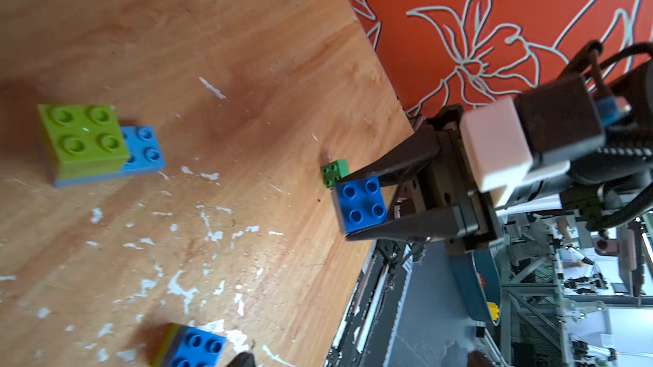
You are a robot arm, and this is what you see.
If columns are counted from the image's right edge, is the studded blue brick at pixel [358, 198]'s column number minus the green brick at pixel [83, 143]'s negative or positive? Negative.
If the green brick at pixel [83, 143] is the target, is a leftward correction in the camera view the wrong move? No.
